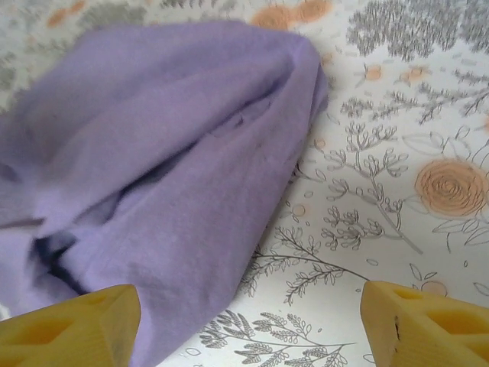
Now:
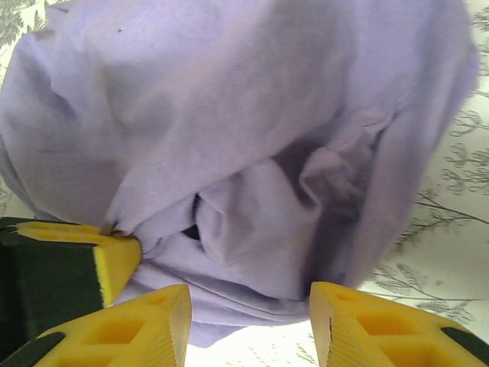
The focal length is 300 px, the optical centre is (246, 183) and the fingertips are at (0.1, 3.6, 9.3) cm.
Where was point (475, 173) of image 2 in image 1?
[346, 231]
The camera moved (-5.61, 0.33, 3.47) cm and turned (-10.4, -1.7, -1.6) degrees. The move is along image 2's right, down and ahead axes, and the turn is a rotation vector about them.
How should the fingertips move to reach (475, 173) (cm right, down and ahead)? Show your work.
In image 1: (346, 231)
Lens distortion: small
Corrected for the turn = (346, 231) rotated by (10.4, 1.7, 1.6) degrees = (354, 179)
Parallax in x = 354 - 475 = -121 px
Pixels from centre = 354 - 246 = 108 px
Depth = (focal length * move right - pixels from centre * move ahead) / parallax = (300 * (-5.61) - 108 * 3.47) / (-121) = (-1683 - 374.76) / (-121) = -2057.76 / (-121) = 17.0 cm
Right of the camera ~ 13.2 cm
Down from the camera ~ -0.6 cm
From the fingertips = (right, down, depth) - fingertips = (13.2, -0.6, 17.0) - (0.1, 3.6, 9.3) = (13.1, -4.2, 7.7) cm
Between the fingers? no
